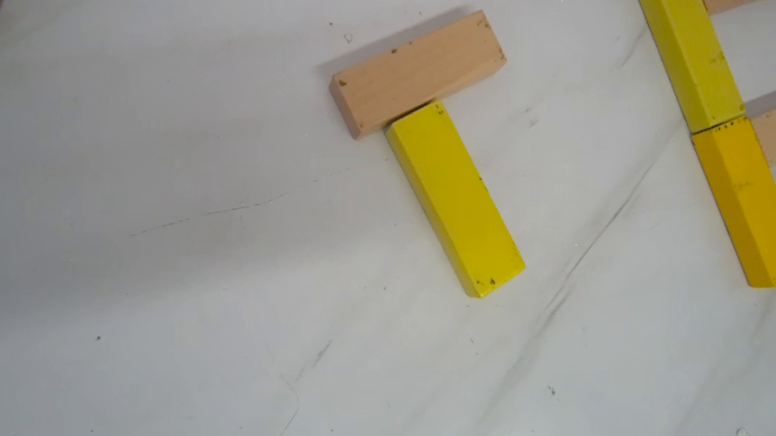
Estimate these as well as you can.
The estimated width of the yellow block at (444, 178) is 31 mm.
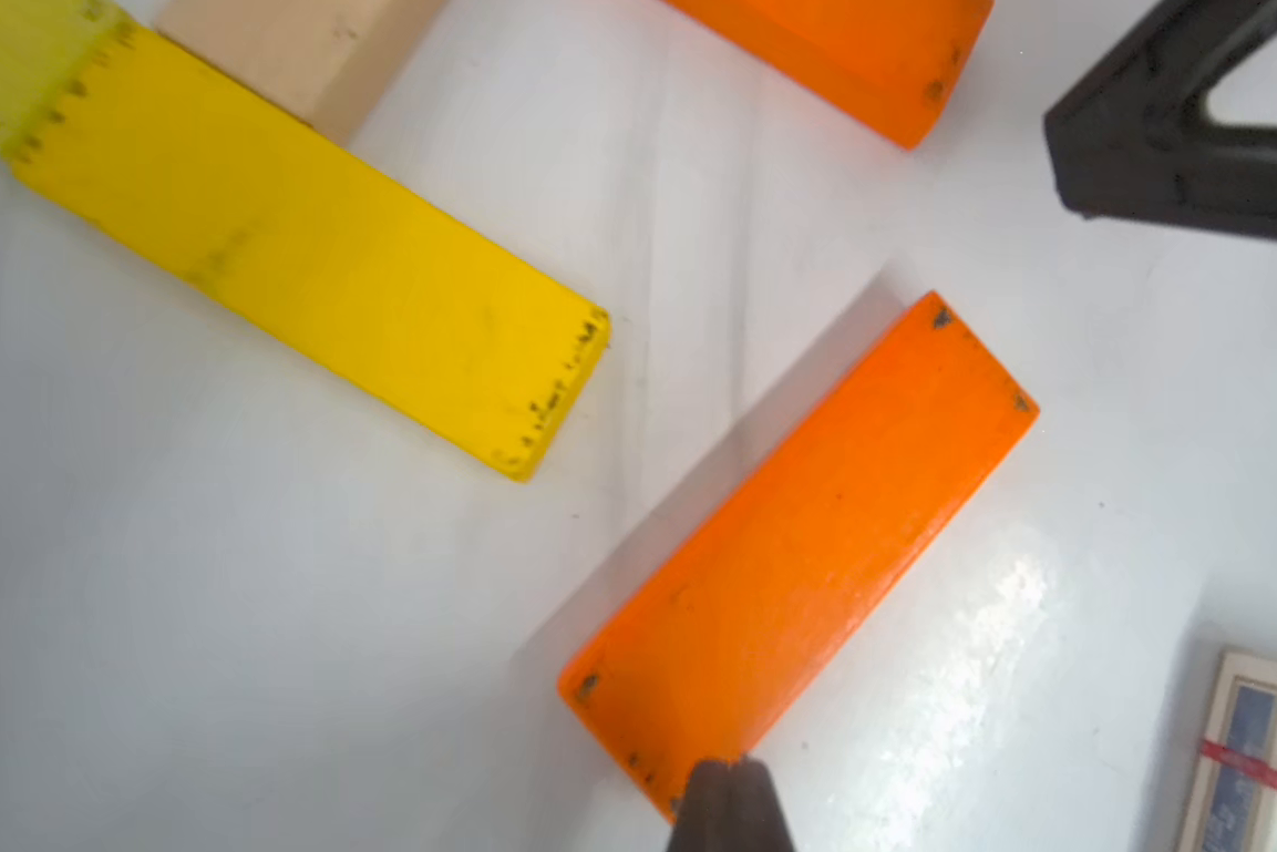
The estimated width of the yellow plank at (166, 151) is 28 mm.
